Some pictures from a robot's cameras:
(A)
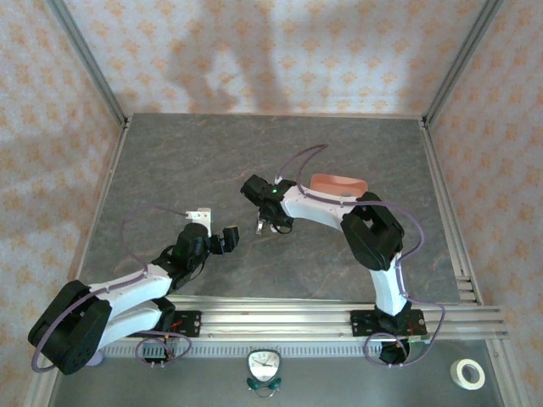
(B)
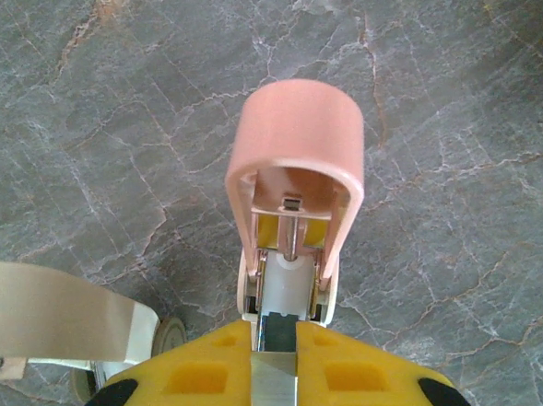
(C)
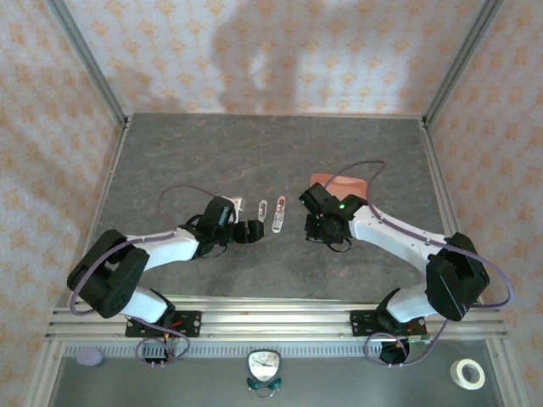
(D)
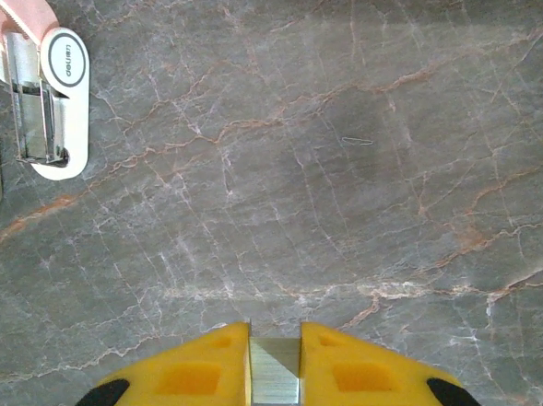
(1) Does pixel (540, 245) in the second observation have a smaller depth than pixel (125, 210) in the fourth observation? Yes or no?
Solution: Yes
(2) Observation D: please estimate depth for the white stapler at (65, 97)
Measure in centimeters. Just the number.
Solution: 15.5
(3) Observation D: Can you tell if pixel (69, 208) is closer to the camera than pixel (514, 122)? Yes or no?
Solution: No
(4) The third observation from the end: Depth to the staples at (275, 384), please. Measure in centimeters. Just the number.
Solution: 9.4
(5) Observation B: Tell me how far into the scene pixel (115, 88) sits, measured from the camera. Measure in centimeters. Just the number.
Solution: 12.3
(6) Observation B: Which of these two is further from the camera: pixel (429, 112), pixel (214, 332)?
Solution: pixel (429, 112)
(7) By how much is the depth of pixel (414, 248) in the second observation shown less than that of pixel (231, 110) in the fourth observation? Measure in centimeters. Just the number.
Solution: 3.8
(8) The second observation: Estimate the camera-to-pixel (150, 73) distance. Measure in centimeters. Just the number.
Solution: 12.2
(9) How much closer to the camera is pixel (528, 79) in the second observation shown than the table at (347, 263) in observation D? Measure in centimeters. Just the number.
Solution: 4.9
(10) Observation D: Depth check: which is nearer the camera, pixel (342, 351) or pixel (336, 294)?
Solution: pixel (342, 351)
